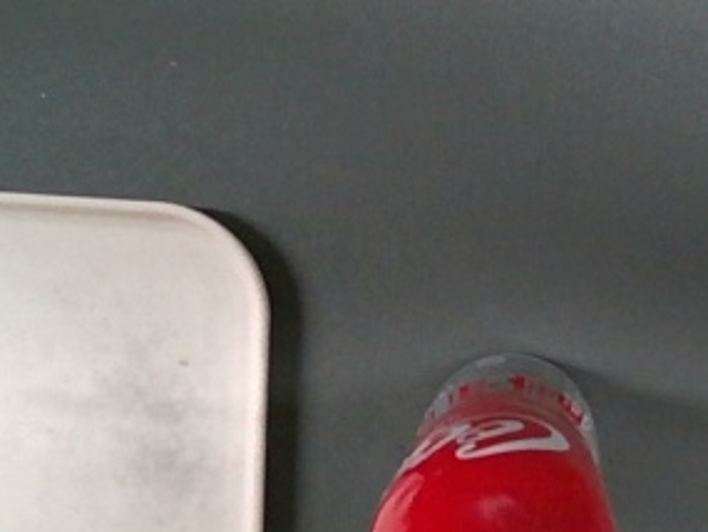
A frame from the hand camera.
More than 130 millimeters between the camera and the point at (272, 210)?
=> yes
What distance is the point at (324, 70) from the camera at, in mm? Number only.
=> 300
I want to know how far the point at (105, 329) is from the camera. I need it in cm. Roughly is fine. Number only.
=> 32
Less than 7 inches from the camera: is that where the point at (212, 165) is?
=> no
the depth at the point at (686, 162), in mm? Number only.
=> 280
